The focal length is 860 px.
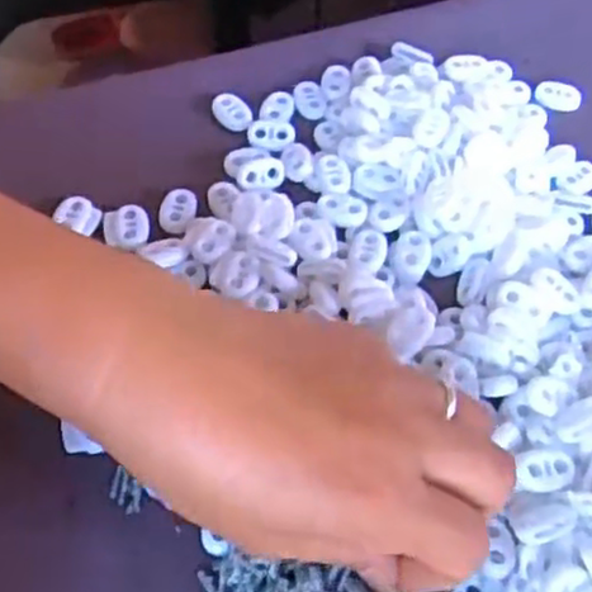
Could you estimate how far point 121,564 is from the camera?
0.309 metres

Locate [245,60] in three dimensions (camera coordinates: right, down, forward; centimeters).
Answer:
(-2.6, -12.1, 43.1)

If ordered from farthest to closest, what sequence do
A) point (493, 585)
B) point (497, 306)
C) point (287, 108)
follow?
1. point (287, 108)
2. point (497, 306)
3. point (493, 585)

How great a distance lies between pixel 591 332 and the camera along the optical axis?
0.355m

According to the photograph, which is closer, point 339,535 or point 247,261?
point 339,535

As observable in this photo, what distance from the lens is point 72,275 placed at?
272 mm

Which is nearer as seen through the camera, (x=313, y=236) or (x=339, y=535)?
(x=339, y=535)

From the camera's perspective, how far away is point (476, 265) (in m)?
0.371

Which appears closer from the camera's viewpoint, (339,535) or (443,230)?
(339,535)

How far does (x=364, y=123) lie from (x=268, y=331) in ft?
0.538

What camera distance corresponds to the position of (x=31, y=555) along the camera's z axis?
1.004 feet

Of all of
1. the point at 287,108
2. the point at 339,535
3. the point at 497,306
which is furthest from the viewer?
the point at 287,108

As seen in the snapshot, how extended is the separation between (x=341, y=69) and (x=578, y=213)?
138 mm

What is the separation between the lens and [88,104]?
1.391 ft

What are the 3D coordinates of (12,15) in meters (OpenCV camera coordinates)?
(-0.281, -0.277, 0.825)

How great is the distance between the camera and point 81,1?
0.822 m

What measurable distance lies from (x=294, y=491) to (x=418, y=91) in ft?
0.762

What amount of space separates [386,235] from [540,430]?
0.105 meters

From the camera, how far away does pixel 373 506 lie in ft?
0.822

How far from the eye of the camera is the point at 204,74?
0.421 m

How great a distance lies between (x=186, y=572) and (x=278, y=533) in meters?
0.065

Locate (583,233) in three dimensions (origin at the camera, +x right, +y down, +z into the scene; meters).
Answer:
(0.130, -0.029, 0.391)

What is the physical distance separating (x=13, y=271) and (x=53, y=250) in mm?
15
